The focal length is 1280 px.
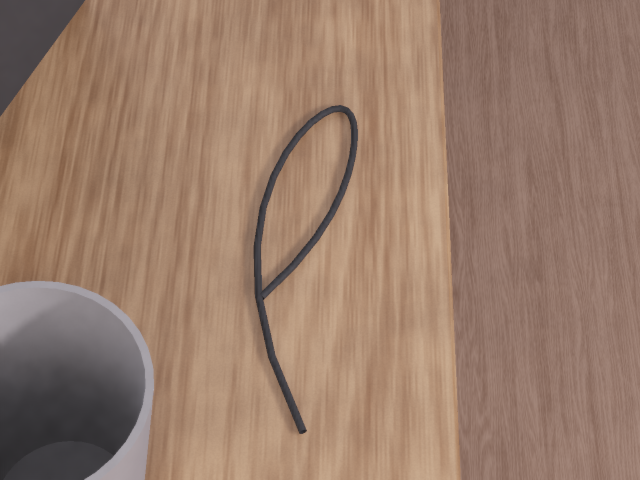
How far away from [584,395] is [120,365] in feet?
3.279

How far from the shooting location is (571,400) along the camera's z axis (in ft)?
4.614

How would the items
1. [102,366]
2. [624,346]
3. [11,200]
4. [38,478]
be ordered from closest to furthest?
1. [102,366]
2. [38,478]
3. [11,200]
4. [624,346]

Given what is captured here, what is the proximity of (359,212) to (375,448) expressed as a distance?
127 millimetres

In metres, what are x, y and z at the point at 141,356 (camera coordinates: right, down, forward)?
(-0.064, 0.042, 0.460)

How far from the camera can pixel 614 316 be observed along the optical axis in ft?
4.825

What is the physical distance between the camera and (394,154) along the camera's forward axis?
64.9cm

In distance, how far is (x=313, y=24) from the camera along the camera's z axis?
0.701 m

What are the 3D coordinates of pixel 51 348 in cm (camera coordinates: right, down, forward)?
(-10.5, 4.3, 50.2)

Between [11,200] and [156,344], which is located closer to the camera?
[156,344]

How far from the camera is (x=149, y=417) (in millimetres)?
453

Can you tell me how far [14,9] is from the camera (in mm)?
635

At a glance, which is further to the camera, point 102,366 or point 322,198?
point 322,198

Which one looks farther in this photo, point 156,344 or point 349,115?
point 349,115

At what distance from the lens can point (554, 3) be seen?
69.44 inches

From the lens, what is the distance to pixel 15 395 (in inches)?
20.32

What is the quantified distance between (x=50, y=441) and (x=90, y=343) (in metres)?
0.075

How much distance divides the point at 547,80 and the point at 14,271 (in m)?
1.187

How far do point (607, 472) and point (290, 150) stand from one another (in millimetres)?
833

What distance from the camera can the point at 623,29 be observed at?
5.702 ft

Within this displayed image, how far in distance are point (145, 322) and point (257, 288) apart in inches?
2.13

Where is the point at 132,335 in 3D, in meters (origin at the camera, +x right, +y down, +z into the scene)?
(-0.068, 0.035, 0.464)

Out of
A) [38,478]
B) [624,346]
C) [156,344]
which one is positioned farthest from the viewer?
[624,346]
